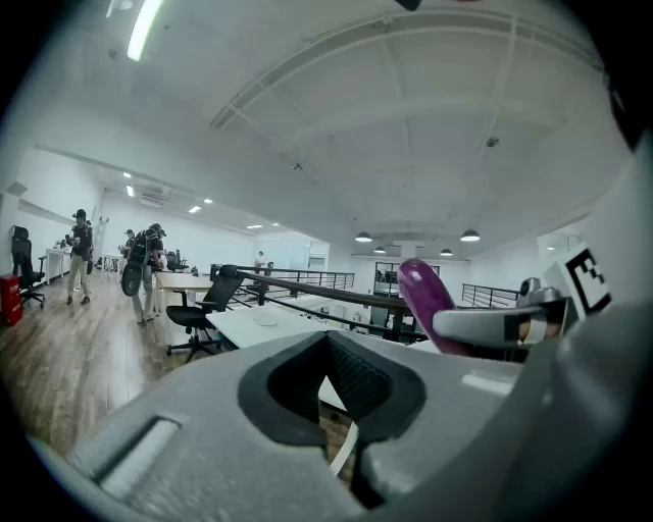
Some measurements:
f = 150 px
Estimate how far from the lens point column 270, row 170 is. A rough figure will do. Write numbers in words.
ten feet
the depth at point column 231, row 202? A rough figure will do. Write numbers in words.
nine feet
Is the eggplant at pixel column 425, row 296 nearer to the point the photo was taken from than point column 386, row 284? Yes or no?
yes
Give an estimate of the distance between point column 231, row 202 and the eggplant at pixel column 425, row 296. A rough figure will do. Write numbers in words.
eleven feet
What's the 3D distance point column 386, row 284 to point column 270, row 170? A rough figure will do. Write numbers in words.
twenty-five feet
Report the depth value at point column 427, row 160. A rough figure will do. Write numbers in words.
nine feet
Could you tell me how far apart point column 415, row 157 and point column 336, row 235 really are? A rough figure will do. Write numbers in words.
thirteen feet
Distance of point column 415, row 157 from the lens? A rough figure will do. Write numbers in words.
nine feet
